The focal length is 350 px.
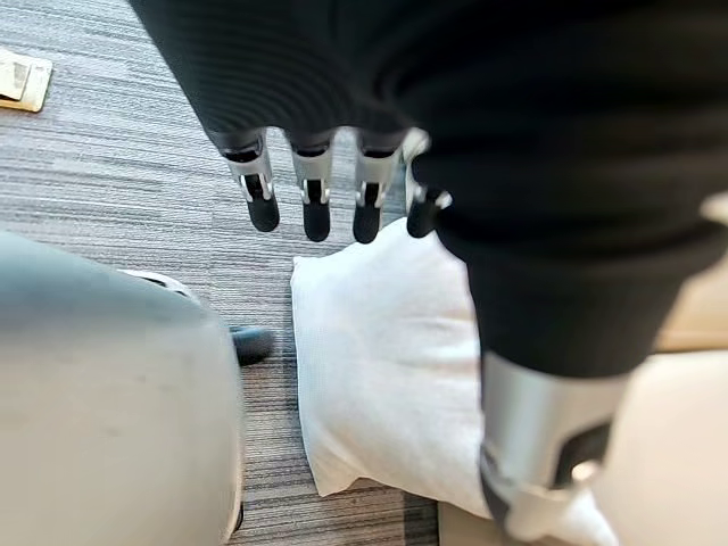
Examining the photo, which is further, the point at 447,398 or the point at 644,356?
the point at 447,398

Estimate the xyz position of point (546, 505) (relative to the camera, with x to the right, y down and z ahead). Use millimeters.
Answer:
(42, 50, 85)

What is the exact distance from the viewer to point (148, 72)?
0.646 meters

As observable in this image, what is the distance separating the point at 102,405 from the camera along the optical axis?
16.9 cm

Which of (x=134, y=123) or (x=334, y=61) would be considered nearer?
(x=334, y=61)

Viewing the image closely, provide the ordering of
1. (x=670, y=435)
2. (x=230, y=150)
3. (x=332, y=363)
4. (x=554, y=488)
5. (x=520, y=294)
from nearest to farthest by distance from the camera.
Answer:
(x=520, y=294)
(x=554, y=488)
(x=230, y=150)
(x=670, y=435)
(x=332, y=363)

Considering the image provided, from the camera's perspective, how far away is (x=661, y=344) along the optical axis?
0.349m

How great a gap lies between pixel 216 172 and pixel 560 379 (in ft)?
2.323

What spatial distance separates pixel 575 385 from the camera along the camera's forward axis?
0.066 meters

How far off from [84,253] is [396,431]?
549 mm

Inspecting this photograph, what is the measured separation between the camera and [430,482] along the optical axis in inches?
16.15

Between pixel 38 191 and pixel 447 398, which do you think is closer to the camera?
pixel 447 398

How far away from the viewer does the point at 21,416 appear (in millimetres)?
141

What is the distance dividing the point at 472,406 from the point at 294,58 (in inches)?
14.32

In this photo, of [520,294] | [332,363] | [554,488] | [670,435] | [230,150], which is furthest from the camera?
[332,363]

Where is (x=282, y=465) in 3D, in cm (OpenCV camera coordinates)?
(-14.2, 27.7, 57.6)

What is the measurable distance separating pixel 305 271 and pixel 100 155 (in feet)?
1.258

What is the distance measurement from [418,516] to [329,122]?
70.5 cm

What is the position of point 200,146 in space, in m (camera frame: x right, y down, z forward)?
(-0.310, -0.268, 0.652)

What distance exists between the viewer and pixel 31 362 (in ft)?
0.395

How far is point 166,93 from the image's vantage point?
2.131 ft

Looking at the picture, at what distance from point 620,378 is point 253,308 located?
60.4 centimetres

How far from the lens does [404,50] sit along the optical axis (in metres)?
0.055
